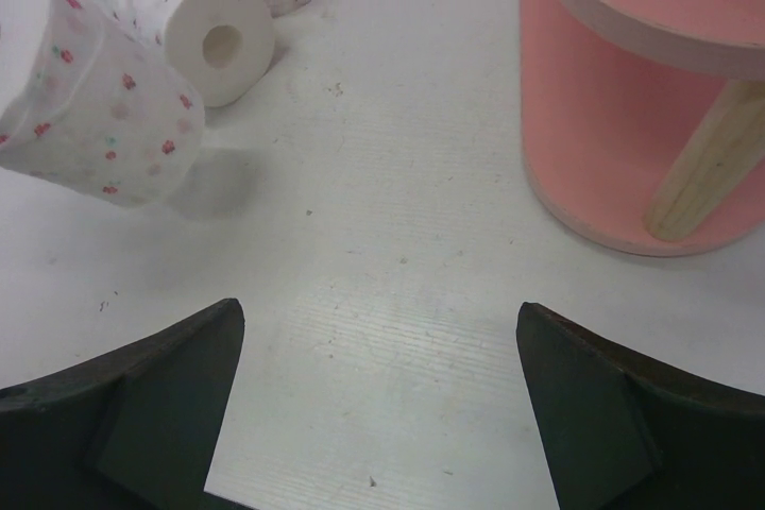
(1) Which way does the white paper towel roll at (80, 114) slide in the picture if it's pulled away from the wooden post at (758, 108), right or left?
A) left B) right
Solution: A)
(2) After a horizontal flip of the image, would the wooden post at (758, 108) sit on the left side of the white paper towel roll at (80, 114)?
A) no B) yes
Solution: B)
